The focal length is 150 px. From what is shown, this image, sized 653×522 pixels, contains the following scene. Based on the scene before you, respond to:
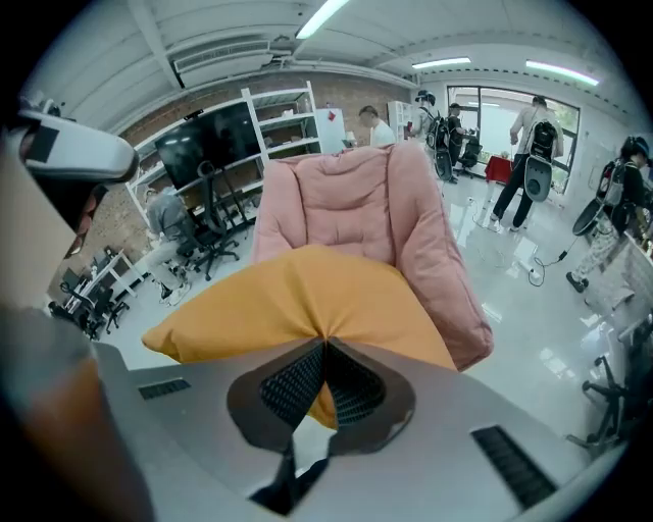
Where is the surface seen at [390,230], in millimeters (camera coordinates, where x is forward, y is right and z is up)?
(545, 231, 121)

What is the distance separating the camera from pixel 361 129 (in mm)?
2935

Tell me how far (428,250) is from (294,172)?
565 mm

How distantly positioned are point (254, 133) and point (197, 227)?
4.482ft

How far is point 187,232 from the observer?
3.959 ft

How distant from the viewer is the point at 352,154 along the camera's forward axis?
517 millimetres

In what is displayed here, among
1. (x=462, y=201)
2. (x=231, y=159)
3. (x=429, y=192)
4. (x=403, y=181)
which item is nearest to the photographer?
(x=429, y=192)

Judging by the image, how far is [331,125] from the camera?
84.47 inches

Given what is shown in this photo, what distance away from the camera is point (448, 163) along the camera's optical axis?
162.3 centimetres

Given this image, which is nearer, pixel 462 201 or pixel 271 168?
pixel 271 168

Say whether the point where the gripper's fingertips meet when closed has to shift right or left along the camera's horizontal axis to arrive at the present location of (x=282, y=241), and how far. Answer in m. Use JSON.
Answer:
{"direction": "left", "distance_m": 0.154}

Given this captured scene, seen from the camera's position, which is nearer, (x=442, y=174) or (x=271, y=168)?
(x=271, y=168)

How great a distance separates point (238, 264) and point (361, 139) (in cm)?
377.4

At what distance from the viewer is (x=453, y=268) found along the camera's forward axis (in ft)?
1.027

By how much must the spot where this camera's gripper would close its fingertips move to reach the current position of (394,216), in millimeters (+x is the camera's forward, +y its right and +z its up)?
(409, 244, 221)

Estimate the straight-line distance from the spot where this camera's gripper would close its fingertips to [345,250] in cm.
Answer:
51.2

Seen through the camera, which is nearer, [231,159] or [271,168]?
[271,168]

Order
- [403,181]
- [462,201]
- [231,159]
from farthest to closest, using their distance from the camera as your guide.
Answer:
[462,201] > [231,159] > [403,181]

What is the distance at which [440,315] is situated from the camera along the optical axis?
10.94 inches

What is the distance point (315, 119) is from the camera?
6.404 feet

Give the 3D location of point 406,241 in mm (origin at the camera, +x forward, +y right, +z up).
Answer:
(489, 267, 76)

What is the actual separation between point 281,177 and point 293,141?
91.20 inches

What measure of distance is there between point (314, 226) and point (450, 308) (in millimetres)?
515

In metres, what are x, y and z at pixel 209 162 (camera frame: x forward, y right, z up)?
(1.174, -1.196, 1.025)

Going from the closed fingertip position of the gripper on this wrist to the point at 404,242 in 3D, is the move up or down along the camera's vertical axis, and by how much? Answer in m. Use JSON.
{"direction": "up", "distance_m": 0.127}

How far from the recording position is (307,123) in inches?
85.34

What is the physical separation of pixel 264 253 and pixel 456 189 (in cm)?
352.5
